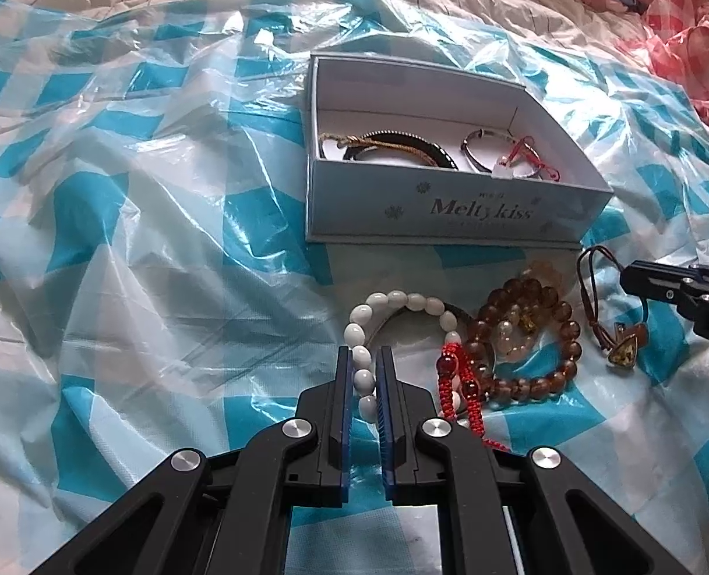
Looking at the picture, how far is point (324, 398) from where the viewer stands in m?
0.097

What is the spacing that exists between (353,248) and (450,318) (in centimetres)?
5.9

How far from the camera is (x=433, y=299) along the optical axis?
0.542 ft

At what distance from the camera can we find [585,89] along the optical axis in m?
0.337

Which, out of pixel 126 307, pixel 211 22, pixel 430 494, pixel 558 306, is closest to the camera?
pixel 430 494

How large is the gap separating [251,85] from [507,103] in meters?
0.216

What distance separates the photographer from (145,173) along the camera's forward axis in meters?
0.155

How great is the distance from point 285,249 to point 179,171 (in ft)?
0.260

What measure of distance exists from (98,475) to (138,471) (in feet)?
0.100

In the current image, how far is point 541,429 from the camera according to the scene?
13.8cm

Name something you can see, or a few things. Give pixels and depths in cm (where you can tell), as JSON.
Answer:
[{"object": "open Meltykiss box", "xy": [454, 215], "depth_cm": 17.4}, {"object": "white bead bracelet", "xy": [390, 322]}, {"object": "blue-checked plastic sheet", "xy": [69, 238], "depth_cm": 13.6}]

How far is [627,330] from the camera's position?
0.572 feet

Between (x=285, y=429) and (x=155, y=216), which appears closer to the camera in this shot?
(x=285, y=429)

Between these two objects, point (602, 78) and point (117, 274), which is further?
point (602, 78)

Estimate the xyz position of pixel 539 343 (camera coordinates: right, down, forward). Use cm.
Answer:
(9.6, 3.0, 16.8)

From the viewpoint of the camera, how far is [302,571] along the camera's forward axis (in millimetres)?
96

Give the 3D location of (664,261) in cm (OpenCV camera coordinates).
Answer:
(23.8, -1.6, 19.9)

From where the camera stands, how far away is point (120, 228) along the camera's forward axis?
0.137 m
